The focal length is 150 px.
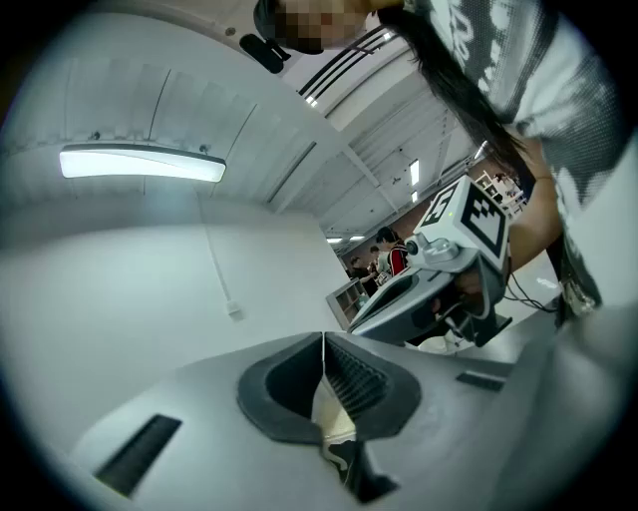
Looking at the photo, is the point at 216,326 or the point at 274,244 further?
the point at 274,244

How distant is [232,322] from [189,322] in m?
0.33

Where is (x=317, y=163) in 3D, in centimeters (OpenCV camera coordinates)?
(-3.4, -114.5, 169.3)

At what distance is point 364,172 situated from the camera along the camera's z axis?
89.75 inches

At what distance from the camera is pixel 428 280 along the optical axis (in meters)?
0.12

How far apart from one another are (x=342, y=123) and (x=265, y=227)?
1.50 m

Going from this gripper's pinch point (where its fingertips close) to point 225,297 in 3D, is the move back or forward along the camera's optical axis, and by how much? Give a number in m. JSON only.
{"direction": "forward", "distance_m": 0.995}

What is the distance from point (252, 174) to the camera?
5.129 feet

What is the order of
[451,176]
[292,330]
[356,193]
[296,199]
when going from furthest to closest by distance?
1. [451,176]
2. [356,193]
3. [296,199]
4. [292,330]

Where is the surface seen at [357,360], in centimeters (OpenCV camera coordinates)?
(1.8, 5.2, 6.5)

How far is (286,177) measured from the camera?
6.153 ft

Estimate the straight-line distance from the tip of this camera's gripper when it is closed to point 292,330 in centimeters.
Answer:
147.3

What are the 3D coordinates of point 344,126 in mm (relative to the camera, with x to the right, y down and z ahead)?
(245, -1314, 1242)

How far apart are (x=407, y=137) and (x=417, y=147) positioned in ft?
1.96

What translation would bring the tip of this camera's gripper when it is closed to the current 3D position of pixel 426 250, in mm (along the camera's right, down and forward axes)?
(103, -59, 29)

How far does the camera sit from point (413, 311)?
0.349ft

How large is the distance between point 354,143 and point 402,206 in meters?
4.29

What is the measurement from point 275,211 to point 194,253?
1.33 metres

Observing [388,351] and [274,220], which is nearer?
[388,351]

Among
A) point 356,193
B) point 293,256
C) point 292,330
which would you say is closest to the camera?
point 292,330

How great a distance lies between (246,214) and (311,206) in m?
1.40

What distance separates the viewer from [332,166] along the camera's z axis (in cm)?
209.8

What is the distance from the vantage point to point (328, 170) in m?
2.14

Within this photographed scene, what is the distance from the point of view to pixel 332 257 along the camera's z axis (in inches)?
104.54

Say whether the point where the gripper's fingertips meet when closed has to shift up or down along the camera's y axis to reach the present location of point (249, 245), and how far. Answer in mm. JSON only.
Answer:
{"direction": "up", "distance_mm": 168}

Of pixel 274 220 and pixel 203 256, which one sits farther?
pixel 274 220

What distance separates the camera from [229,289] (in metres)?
1.17
